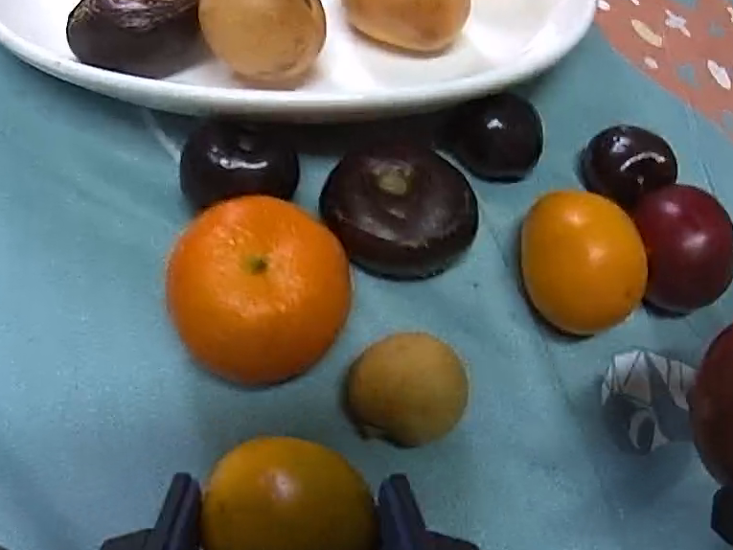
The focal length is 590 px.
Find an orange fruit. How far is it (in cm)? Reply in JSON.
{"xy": [258, 278], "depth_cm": 12.8}
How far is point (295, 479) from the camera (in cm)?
11.1
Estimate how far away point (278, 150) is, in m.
0.15
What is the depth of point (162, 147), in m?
0.17
